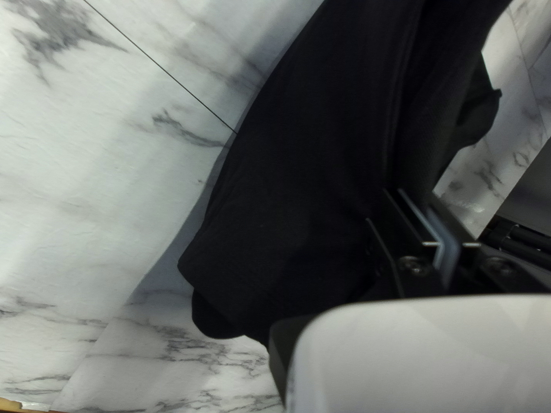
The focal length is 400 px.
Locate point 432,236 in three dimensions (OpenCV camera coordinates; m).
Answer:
(0.047, 0.009, 0.126)

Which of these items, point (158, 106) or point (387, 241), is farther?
point (158, 106)

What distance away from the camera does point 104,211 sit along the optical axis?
0.935ft

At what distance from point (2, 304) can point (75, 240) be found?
0.07 m

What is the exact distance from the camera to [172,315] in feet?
1.18

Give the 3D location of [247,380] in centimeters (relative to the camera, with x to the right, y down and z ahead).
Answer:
(-3.3, 19.9, 45.7)

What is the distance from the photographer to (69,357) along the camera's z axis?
0.31m

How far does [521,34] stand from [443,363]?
565mm

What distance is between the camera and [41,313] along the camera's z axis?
0.934 ft

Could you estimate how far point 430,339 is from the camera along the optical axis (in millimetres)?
75

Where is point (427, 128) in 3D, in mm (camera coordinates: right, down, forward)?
(58, -30, 160)

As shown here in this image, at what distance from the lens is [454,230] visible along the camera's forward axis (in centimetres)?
12.9

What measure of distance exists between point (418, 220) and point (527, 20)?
50.2cm

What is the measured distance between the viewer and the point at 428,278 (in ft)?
0.37

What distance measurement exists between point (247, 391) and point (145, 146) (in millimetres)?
320

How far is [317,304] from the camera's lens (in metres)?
0.18

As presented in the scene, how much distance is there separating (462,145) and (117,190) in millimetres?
385

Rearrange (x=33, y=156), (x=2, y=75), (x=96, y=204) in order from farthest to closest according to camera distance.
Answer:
(x=96, y=204) → (x=33, y=156) → (x=2, y=75)

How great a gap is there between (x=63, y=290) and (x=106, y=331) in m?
0.06

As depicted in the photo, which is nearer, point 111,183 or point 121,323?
point 111,183

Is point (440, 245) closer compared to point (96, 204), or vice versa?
point (440, 245)

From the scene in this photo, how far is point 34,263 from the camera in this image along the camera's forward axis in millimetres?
269

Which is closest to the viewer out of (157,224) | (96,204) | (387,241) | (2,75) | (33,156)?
(387,241)
